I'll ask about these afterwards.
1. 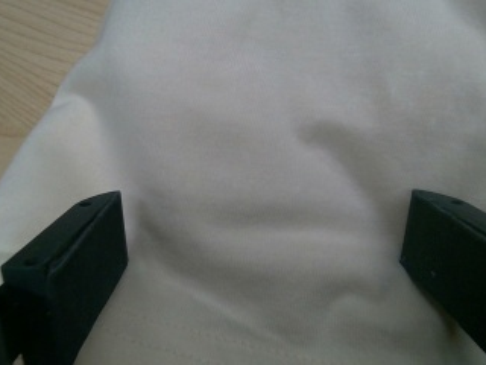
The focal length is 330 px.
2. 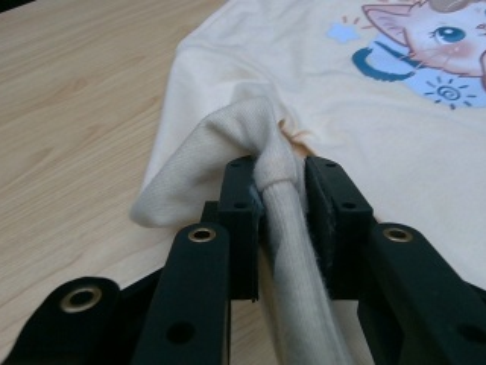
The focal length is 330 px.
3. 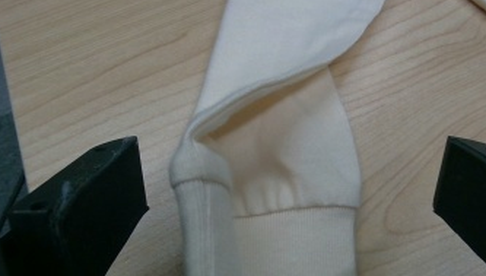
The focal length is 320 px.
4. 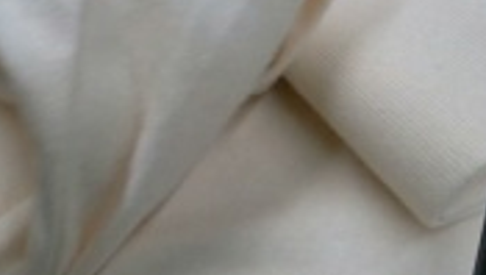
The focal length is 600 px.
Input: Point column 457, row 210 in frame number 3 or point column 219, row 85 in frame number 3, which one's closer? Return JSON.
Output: {"answer": "point column 457, row 210 in frame number 3"}
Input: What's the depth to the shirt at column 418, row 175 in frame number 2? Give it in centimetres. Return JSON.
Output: {"answer_cm": 18.5}
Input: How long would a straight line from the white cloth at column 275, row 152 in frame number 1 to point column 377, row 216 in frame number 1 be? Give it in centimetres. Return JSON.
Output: {"answer_cm": 3.5}
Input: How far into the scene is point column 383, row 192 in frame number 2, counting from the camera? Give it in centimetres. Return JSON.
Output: {"answer_cm": 18.1}
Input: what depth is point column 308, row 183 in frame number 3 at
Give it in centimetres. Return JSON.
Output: {"answer_cm": 12.3}
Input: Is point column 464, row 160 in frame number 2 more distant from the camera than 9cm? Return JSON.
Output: {"answer": true}
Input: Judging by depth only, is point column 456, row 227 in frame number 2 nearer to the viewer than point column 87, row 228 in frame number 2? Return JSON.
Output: {"answer": true}
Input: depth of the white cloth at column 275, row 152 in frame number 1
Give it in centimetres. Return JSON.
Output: {"answer_cm": 10.1}
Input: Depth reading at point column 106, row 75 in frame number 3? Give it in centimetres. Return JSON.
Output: {"answer_cm": 15.9}
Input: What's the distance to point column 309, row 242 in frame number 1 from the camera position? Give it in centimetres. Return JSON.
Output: {"answer_cm": 9.5}
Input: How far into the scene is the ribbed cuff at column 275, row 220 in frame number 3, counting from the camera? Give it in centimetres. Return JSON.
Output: {"answer_cm": 11.8}
